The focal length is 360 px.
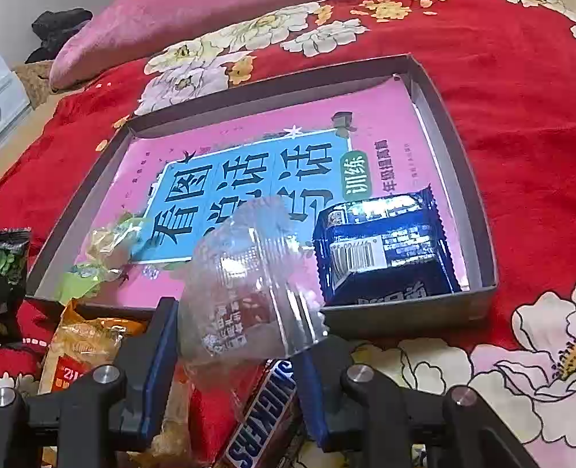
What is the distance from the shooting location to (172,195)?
281mm

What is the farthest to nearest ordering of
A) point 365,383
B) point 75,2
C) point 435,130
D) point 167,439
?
1. point 75,2
2. point 435,130
3. point 167,439
4. point 365,383

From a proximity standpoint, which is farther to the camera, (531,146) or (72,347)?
(531,146)

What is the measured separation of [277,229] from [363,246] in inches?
3.09

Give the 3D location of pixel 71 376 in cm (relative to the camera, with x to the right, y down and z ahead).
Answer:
(-10.8, 7.5, 14.6)

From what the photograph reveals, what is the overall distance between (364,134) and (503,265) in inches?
5.74

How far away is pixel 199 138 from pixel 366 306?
0.25m

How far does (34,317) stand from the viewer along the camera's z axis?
0.22m

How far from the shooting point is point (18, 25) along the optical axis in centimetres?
144.1

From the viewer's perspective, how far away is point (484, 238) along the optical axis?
0.15 metres

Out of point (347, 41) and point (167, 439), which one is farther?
point (347, 41)

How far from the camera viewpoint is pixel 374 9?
39.7 cm

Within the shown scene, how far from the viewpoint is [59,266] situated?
0.817ft

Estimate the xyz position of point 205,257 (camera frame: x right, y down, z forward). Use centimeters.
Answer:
(-2.5, 0.7, 10.4)

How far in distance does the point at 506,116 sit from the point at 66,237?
1.204 ft

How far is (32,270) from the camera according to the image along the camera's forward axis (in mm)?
223

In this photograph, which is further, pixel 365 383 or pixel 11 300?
pixel 11 300

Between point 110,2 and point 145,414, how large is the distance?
325.6 centimetres

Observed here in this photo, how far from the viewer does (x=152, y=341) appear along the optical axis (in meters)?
0.09

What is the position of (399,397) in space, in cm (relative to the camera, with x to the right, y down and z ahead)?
(2.7, 3.8, 7.3)

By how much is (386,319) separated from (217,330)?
0.09 m

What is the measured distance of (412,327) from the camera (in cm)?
15.5

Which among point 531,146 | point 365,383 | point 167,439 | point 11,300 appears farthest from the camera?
point 531,146
